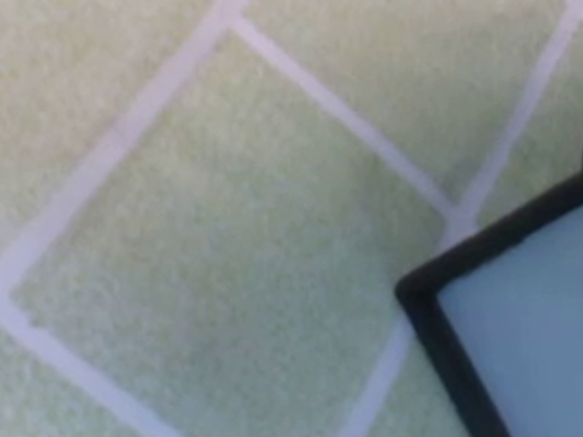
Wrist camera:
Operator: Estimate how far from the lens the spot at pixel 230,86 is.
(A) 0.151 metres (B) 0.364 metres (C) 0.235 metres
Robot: A
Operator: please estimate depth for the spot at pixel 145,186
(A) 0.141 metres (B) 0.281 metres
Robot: A
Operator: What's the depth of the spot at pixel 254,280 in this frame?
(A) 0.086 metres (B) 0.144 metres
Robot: B
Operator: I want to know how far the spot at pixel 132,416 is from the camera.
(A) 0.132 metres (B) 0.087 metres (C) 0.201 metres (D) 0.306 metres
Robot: A
